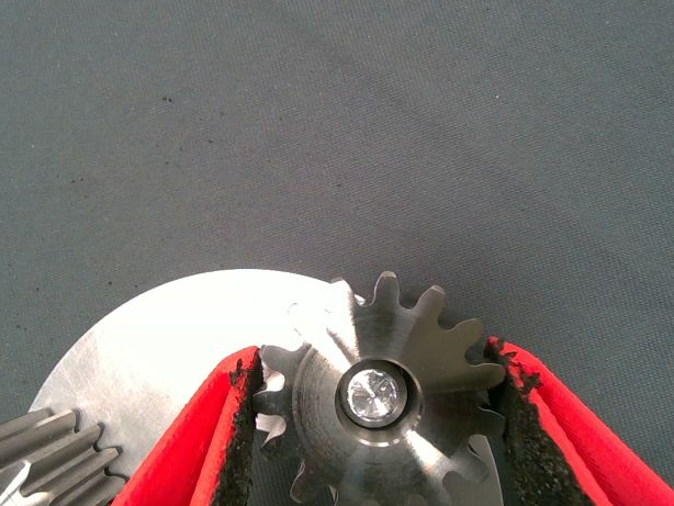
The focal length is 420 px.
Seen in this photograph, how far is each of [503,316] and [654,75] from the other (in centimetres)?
8.6

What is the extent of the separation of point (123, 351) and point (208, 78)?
8.5cm

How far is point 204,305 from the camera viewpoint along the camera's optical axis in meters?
0.118

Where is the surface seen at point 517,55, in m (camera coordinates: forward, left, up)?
(0.127, -0.055, 0.061)

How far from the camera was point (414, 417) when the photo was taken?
7.8 cm

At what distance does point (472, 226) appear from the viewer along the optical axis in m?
0.123

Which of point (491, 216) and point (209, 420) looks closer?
point (209, 420)

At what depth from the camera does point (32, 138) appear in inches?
5.13

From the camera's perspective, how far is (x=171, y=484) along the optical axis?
0.061 m

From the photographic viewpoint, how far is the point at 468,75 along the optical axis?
128 millimetres

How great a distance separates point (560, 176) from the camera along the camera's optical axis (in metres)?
0.124

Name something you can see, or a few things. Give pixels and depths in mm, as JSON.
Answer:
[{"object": "smaller gear", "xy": [422, 343], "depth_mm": 80}, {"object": "plate", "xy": [147, 343], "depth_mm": 117}, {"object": "shiny pin", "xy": [373, 395], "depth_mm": 79}]

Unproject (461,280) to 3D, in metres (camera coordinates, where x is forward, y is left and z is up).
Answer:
(0.120, -0.036, -0.008)

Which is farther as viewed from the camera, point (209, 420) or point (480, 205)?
point (480, 205)

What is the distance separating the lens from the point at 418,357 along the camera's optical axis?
7.9 cm

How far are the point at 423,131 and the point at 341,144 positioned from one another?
0.025 metres
